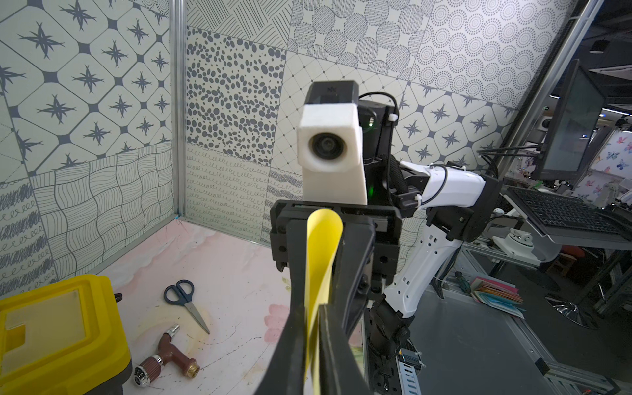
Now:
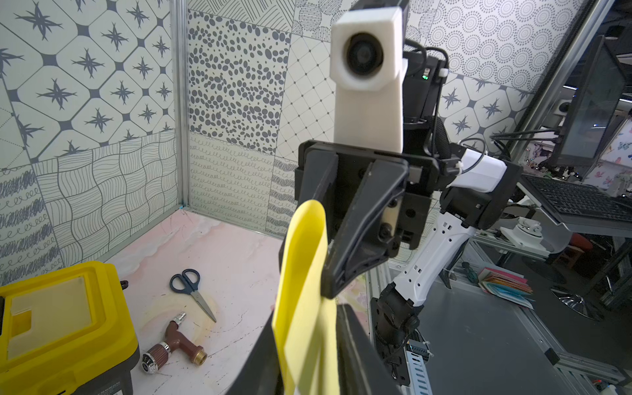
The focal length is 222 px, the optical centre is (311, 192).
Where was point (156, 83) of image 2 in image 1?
[154, 96]
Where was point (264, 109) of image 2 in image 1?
[260, 122]
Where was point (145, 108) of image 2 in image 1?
[143, 120]
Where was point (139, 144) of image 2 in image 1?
[135, 156]
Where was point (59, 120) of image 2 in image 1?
[58, 135]
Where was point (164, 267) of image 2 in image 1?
[158, 278]
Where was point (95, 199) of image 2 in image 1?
[91, 211]
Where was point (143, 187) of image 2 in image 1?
[138, 198]
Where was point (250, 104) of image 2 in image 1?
[246, 116]
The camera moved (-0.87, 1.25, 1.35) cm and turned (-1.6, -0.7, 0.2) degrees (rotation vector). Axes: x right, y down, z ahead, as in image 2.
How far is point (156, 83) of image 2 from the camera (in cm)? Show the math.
Same point in image 1: (154, 96)
Lens distortion: small, but non-square pixels can throw off triangulation
Estimated depth ≈ 65.2 cm
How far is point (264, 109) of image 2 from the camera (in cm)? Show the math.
Same point in image 1: (260, 122)
Lens distortion: small
Corrected for the turn = (260, 122) rotated by (1.6, 0.7, -0.2) degrees = (262, 116)
Parallax in y = 116 − 109 = 7 px, too small to triangulate
Estimated depth ≈ 72.0 cm
